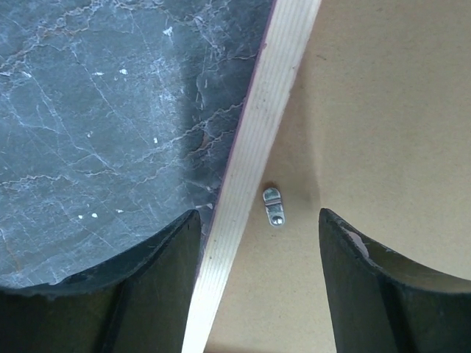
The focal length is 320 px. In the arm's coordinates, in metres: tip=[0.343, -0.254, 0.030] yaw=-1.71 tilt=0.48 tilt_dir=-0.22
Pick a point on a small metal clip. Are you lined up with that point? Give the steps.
Small metal clip: pixel (271, 195)
Going straight down, the gripper lands at: (257, 201)
Error right in the picture: about 0.006 m
Error up in the picture: about 0.005 m
Picture right, in the arm's axes = (cos(yaw), sin(yaw)) = (cos(-1.71), sin(-1.71)) = (-0.139, -0.990)
Picture up, in the arm's axes = (-sin(yaw), cos(yaw)) = (0.990, -0.139)
Move = error right * picture right + error up * picture up = 0.006 * (-0.139, -0.990) + 0.005 * (0.990, -0.139) = (0.004, -0.007) m
Goal = tip + move = (0.343, -0.254) + (0.004, -0.007) = (0.347, -0.261) m
Distance to move = sqrt(0.004^2 + (-0.007)^2) = 0.008 m
Lined up (within 0.02 m)? 0.008 < 0.02, so yes
